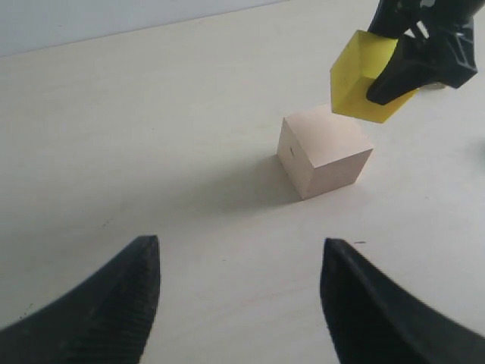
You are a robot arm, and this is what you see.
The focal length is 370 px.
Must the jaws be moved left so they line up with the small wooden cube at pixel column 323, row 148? nope
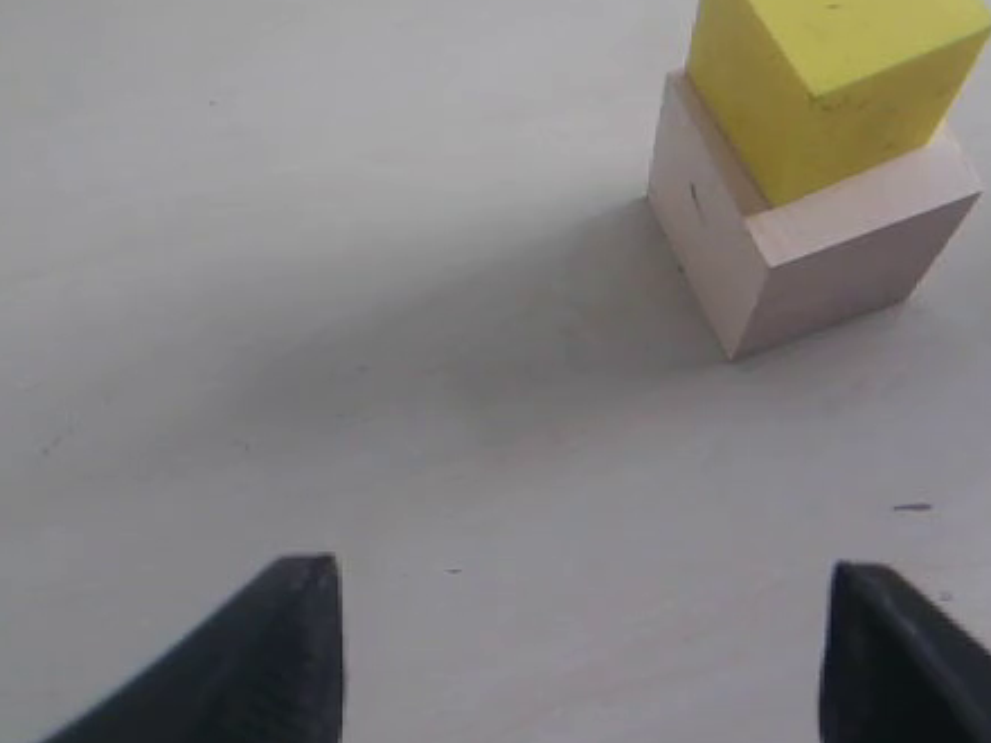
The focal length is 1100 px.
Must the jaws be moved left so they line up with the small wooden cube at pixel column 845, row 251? nope
